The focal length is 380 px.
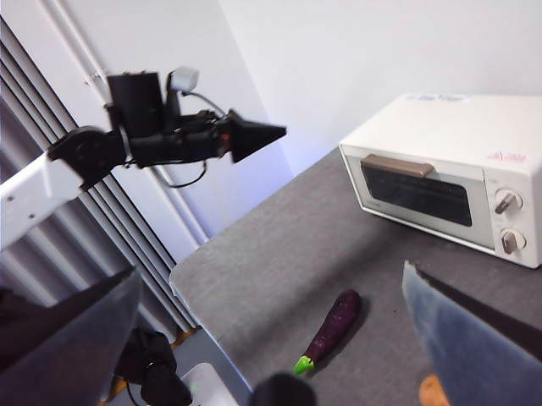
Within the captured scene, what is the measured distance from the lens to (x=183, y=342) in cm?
185.1

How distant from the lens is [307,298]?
0.733 metres

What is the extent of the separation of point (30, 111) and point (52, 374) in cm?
142.9

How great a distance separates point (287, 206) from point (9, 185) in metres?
0.670

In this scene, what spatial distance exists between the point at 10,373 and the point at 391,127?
0.720 meters

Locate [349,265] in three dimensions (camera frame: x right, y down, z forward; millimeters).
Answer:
(143, 127, 761)

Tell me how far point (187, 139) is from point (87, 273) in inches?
50.44

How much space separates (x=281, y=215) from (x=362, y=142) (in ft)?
1.152

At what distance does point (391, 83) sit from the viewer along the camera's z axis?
1.045 metres

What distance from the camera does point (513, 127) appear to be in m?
0.569

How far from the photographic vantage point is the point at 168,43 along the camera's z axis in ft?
4.639

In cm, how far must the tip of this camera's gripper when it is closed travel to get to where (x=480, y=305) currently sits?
6.3

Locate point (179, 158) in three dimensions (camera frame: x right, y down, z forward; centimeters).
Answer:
(-12.6, -5.6, 49.1)

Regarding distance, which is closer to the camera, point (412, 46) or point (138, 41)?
point (412, 46)

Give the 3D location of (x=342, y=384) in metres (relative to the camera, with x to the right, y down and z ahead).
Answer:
(0.096, 0.271, 0.569)

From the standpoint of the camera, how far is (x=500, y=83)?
31.90 inches

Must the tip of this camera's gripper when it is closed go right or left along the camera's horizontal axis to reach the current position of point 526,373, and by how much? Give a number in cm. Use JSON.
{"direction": "right", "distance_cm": 5.2}

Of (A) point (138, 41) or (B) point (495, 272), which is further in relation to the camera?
(A) point (138, 41)

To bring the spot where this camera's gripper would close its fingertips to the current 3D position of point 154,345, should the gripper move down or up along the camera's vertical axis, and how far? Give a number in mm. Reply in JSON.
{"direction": "down", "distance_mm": 193}

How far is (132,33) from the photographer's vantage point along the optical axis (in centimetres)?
134.3

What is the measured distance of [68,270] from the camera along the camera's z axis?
1494 mm

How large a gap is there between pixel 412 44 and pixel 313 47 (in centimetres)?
36.9

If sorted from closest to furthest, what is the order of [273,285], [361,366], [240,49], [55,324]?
1. [55,324]
2. [361,366]
3. [273,285]
4. [240,49]

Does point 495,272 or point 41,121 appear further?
point 41,121

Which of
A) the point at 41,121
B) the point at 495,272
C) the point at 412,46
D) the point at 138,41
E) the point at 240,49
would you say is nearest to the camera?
the point at 495,272

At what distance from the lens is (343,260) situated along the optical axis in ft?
2.554

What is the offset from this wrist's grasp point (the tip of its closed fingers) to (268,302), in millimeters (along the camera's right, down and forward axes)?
(-19, 175, 628)
